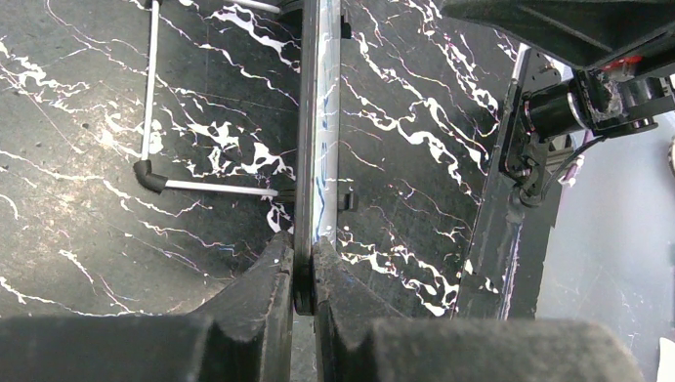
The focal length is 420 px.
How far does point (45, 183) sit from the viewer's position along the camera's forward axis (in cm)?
24.5

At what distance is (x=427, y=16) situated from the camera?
0.47 m

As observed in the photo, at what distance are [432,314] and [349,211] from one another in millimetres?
131

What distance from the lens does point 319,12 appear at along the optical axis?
0.14m

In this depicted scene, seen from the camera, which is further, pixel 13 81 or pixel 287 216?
pixel 287 216

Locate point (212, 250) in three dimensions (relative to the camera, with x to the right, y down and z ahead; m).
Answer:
(-0.090, 0.043, 0.297)

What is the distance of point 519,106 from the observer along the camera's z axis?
0.53 meters

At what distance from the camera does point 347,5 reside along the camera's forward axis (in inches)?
16.10

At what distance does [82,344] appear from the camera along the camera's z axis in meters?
0.03

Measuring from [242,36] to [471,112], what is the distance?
0.28 metres

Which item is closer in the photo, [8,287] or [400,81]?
[8,287]

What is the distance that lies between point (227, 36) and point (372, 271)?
0.23 meters

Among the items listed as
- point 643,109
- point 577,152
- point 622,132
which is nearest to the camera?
point 643,109

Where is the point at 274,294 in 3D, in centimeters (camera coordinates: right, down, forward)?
(-1.3, 2.2, 8.8)

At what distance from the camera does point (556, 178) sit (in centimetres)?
54.8

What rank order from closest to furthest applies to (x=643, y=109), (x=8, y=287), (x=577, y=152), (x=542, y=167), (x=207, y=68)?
1. (x=8, y=287)
2. (x=207, y=68)
3. (x=643, y=109)
4. (x=542, y=167)
5. (x=577, y=152)

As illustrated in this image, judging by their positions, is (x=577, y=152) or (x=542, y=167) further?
(x=577, y=152)

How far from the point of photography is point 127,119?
0.28 meters

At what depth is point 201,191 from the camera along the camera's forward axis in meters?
0.30

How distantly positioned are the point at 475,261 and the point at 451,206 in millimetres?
63

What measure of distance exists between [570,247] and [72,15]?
58.4 cm

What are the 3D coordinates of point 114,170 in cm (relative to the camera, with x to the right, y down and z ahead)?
(-14.8, -1.4, 26.9)

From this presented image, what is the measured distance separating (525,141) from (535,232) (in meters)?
0.11
